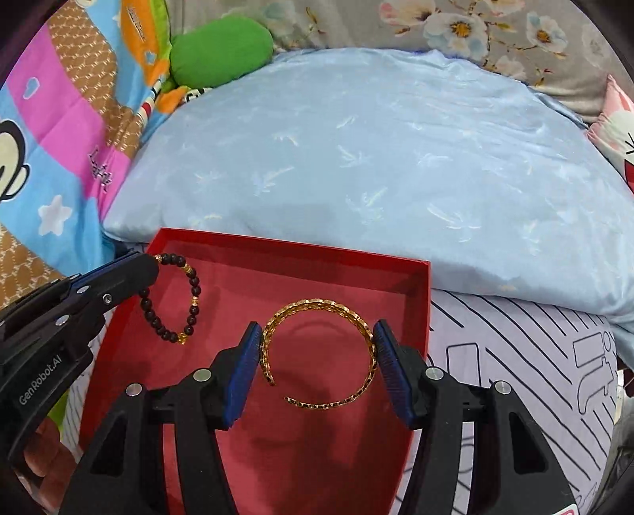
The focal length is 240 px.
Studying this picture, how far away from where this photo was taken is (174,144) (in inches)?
12.75

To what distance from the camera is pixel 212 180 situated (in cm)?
24.6

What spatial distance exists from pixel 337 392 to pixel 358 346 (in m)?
0.037

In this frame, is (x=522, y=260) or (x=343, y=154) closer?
(x=522, y=260)

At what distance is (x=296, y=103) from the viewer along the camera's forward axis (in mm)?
338

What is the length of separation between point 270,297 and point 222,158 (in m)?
0.191

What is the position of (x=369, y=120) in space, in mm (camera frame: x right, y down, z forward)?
(68, -194, 280)

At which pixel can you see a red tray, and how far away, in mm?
(420, 301), 152 mm

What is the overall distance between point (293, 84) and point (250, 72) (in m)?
0.294

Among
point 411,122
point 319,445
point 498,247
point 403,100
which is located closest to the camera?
point 319,445

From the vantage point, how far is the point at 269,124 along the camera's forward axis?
304 millimetres

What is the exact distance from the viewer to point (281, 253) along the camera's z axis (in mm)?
183

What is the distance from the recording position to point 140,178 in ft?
0.935

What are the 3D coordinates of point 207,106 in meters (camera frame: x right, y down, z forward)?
(-0.246, -0.357, 0.420)

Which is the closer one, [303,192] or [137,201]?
[303,192]

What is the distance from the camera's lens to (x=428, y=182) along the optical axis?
0.679ft

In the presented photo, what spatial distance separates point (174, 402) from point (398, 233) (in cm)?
17.7

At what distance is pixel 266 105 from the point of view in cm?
35.3

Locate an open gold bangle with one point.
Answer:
(321, 353)
